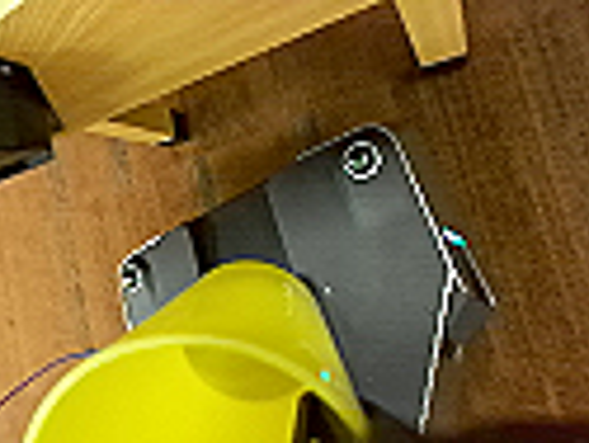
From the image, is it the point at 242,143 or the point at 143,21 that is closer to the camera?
the point at 143,21

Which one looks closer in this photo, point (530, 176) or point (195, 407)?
point (195, 407)

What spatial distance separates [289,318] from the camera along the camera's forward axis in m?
0.15

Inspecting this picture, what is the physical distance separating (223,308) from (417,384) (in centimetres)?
49.9

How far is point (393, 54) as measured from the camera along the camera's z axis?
2.895 ft

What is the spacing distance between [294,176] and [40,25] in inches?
19.30

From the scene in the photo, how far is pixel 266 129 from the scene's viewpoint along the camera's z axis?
102.4 centimetres

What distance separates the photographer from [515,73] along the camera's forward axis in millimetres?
790

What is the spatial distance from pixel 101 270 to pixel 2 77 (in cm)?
117.4

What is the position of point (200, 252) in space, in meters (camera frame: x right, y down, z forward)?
(-0.183, 0.059, 0.814)

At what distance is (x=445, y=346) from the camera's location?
0.58 m

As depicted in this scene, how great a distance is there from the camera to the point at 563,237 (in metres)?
0.78

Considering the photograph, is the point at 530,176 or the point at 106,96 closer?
the point at 106,96

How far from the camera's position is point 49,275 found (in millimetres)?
1440

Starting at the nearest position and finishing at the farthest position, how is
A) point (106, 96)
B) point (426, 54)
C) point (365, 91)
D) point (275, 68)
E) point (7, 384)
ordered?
point (106, 96), point (426, 54), point (365, 91), point (275, 68), point (7, 384)

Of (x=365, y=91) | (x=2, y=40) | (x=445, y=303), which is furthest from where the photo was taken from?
(x=365, y=91)

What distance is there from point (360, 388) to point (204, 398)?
48.3 centimetres

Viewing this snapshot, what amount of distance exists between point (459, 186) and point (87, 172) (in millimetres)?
1092

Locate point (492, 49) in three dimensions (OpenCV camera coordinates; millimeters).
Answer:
(360, -315, 802)

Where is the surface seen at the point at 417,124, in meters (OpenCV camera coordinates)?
(0.243, -0.194, 0.869)

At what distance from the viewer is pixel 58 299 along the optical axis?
4.661ft

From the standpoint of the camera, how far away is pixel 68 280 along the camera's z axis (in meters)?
1.40

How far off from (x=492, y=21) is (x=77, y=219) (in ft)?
4.13
